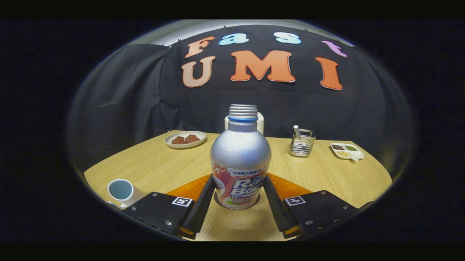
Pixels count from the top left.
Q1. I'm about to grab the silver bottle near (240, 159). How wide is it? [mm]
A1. 60 mm

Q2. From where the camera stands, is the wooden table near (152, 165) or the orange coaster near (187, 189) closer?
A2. The orange coaster

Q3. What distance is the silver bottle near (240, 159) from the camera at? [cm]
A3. 9.9 cm

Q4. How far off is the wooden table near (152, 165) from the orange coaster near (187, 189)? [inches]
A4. 13.9 in

